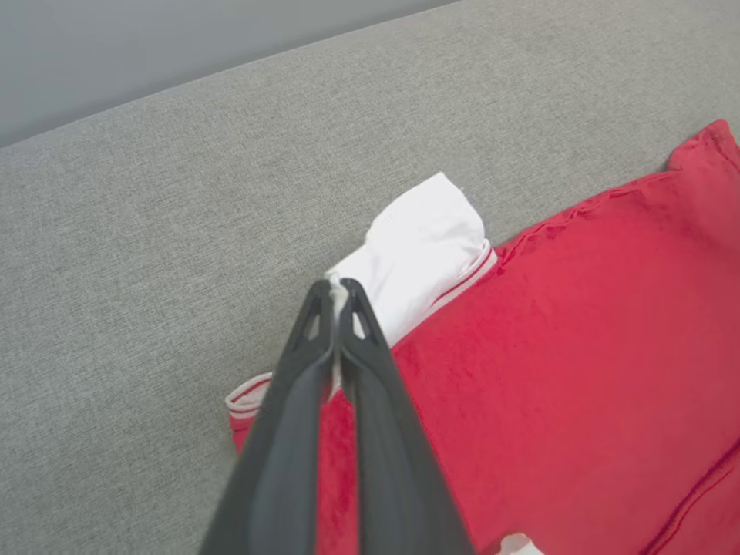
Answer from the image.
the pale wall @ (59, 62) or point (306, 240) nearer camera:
point (306, 240)
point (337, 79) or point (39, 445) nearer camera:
point (39, 445)
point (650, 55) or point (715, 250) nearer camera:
point (715, 250)
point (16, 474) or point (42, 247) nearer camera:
point (16, 474)
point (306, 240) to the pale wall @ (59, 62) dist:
39.6 cm
